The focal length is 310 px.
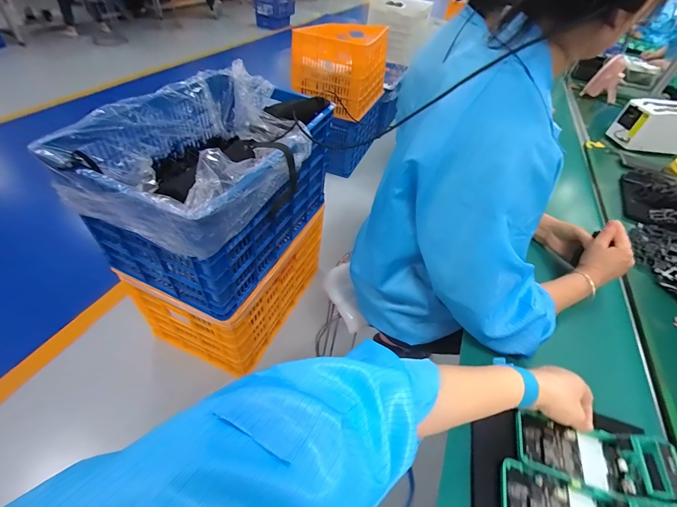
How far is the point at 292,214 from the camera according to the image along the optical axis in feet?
3.424

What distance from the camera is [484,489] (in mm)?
402

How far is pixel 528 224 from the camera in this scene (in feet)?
1.461

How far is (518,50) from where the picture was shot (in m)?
0.427

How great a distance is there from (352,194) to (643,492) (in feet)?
6.618

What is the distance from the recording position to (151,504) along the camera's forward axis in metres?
0.142

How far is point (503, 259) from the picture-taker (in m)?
0.430

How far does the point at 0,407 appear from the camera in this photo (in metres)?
0.901

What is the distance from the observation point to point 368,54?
5.197 feet

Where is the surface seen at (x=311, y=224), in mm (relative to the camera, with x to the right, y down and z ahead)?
(-103, -113, 1222)

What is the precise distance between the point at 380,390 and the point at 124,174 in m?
0.828

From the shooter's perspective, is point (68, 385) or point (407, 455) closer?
point (407, 455)

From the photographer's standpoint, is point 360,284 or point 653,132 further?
point 653,132

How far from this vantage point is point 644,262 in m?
0.706

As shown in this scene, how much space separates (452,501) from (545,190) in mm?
417

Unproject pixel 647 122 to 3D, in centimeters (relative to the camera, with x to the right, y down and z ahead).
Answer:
(111.9, -47.4, 113.9)

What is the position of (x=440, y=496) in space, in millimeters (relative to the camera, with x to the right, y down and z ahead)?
(127, 302, 391)

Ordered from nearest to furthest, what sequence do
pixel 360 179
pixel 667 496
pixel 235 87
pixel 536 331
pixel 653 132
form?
pixel 667 496 → pixel 536 331 → pixel 235 87 → pixel 653 132 → pixel 360 179

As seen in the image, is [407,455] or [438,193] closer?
[407,455]

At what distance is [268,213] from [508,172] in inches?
24.37

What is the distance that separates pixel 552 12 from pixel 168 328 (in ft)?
4.108

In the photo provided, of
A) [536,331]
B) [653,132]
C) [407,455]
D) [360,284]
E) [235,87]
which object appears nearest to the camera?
[407,455]

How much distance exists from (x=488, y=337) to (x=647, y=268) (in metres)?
0.496
